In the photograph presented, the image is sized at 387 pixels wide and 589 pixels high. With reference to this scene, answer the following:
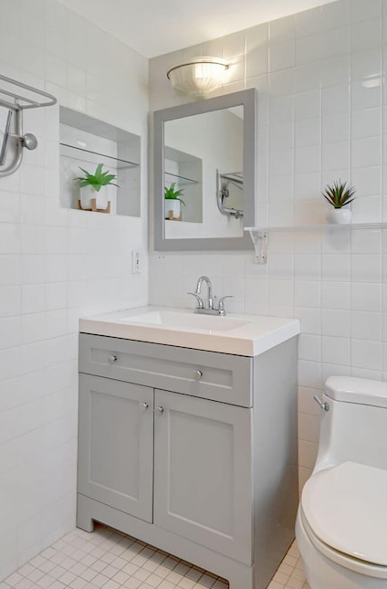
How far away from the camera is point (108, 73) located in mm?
2093

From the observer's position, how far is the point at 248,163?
2.03 m

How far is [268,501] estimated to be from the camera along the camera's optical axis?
5.36 feet

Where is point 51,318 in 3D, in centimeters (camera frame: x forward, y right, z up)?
(183, -58, -10)

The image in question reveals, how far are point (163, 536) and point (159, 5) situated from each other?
214 centimetres

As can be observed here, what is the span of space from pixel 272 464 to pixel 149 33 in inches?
77.3

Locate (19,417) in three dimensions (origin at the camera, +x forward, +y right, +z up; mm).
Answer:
(1708, -668, -473)

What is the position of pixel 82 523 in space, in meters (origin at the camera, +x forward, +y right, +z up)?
(1.95, -0.49, -1.00)

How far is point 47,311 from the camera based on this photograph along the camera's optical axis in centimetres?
181

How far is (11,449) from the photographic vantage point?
5.51ft

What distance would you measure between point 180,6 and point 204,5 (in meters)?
0.10

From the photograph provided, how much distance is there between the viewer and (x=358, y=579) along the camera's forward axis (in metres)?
1.08

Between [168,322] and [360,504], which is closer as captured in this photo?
[360,504]

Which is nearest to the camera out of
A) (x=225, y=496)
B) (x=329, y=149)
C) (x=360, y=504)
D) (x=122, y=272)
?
(x=360, y=504)

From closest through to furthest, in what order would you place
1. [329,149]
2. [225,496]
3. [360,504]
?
[360,504] → [225,496] → [329,149]

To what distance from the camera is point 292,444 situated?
6.18 feet

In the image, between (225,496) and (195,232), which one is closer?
(225,496)

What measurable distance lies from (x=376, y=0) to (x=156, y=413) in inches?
71.7

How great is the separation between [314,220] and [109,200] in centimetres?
97

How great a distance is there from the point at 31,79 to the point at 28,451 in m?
1.45

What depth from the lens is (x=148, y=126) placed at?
92.9 inches

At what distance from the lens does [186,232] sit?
226 centimetres
